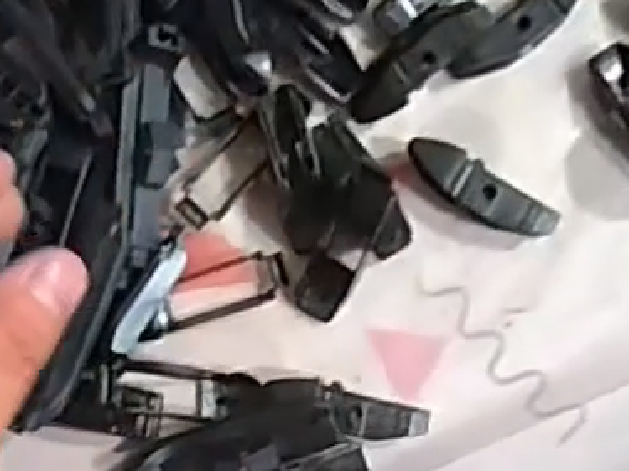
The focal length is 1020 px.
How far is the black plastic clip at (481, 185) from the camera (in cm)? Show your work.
Endpoints: (407, 144), (545, 237)
True span ≈ 5.5 cm
Span in pixels = √((545 − 407)² + (237 − 144)²) = 166 px
Distance = focal length × true span / span in pixels = 1020 × 5.5 / 166 = 33.8 cm
